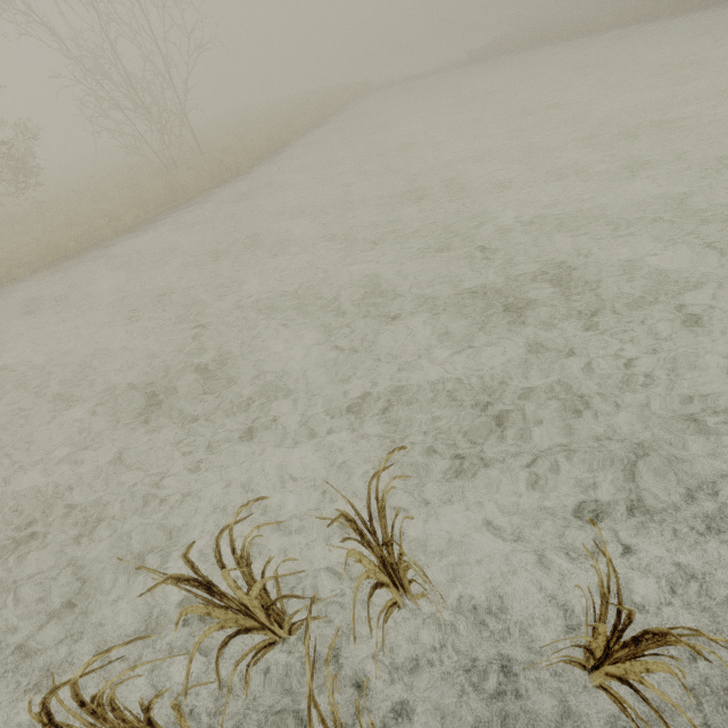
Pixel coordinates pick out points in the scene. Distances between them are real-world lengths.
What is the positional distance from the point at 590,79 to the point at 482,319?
1662 centimetres

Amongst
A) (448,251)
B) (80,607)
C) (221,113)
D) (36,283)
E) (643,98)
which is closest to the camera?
(80,607)

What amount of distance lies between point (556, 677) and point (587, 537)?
0.98 meters

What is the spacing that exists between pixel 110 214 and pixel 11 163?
5548 mm

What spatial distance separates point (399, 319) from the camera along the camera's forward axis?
18.2 feet

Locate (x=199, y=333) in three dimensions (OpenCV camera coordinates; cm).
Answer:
(-295, -54, 654)

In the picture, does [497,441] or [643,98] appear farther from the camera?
[643,98]

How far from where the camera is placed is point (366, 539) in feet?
6.64

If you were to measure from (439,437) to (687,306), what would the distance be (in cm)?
350

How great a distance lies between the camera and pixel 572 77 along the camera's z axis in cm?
1581

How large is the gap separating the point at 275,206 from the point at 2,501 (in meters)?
9.53

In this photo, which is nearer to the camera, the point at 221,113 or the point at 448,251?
the point at 448,251

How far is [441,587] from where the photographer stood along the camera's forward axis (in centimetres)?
281

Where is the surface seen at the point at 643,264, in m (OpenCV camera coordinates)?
(3.99, -1.42, 5.21)

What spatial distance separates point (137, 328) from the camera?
725 cm

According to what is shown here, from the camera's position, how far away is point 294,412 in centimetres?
457

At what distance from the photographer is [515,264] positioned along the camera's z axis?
5.95m

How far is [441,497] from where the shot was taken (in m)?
3.34

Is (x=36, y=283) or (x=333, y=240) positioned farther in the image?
(x=36, y=283)

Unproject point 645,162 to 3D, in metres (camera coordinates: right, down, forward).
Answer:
(6.04, -4.33, 7.80)

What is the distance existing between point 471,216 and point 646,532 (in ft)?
21.7

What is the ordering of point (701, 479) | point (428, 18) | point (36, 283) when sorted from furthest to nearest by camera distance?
point (428, 18), point (36, 283), point (701, 479)

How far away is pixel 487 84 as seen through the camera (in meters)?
19.1
